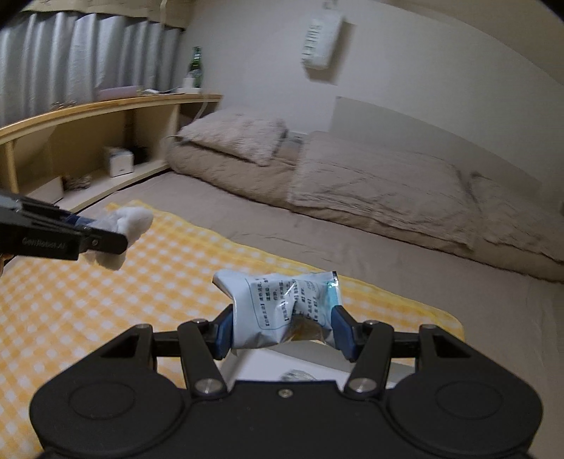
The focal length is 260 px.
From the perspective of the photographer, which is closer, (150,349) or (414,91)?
(150,349)

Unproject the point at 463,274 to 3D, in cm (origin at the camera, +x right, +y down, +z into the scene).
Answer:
(57.3, 9.6, 72.1)

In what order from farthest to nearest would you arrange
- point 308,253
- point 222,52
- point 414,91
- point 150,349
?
point 222,52, point 414,91, point 308,253, point 150,349

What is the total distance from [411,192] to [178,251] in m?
0.779

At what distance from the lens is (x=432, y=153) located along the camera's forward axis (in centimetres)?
103.5

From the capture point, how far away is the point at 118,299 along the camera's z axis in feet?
1.394

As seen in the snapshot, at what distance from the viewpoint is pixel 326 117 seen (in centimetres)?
110.1

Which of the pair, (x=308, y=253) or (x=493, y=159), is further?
(x=493, y=159)

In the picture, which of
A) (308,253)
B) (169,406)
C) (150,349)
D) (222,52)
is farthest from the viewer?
(222,52)

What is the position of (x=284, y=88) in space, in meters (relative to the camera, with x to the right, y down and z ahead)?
(-0.020, -0.737, 1.078)

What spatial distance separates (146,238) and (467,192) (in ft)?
4.147

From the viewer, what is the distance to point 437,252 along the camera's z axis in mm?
820

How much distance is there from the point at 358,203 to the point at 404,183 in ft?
0.700

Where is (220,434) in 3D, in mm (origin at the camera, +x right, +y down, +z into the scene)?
(-13, 37, 40)

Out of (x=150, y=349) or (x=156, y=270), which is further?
(x=156, y=270)

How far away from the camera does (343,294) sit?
569 mm

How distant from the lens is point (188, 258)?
58.3 centimetres

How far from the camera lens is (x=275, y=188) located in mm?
892

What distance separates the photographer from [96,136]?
0.764 meters

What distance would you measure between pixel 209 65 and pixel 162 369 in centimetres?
137.0

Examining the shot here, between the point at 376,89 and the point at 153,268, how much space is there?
1.109 m

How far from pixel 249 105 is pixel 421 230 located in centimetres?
97.6

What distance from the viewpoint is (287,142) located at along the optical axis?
1.043 m
